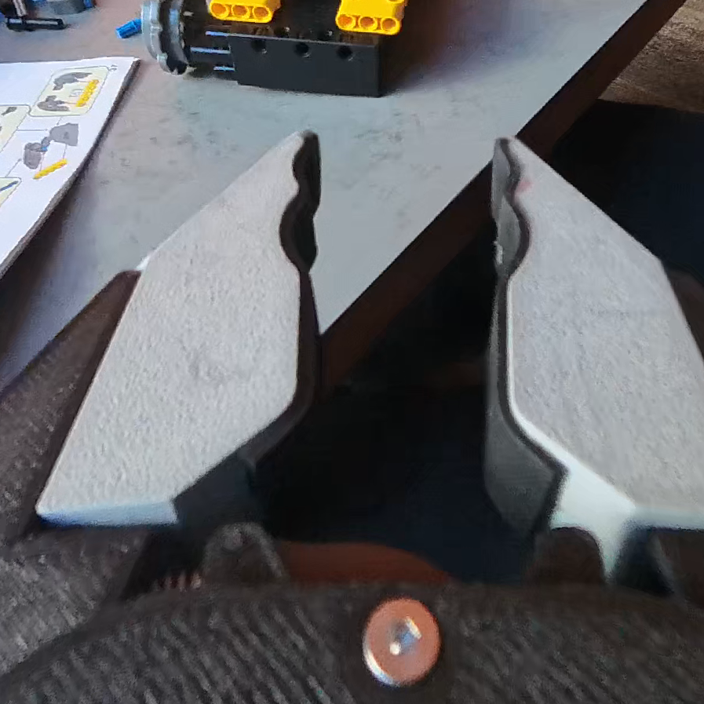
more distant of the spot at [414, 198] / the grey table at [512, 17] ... The grey table at [512, 17]
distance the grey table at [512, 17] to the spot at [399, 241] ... 131 mm
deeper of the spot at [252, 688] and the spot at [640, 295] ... The spot at [640, 295]
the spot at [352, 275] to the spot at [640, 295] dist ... 115 mm
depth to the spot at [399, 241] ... 196 mm
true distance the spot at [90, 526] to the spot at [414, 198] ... 157 mm
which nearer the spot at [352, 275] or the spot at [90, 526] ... The spot at [90, 526]
